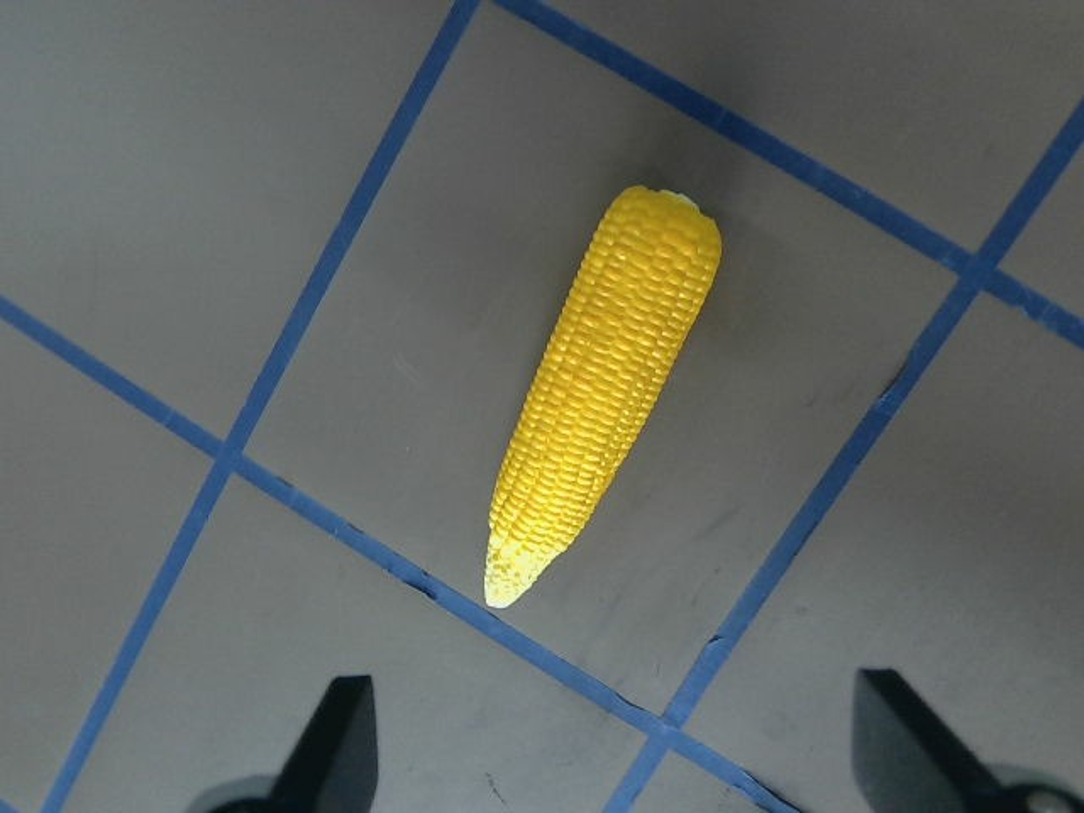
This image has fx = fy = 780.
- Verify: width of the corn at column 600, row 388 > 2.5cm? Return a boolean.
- True
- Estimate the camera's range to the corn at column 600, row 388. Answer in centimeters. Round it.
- 30cm
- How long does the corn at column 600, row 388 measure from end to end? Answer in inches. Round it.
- 7in
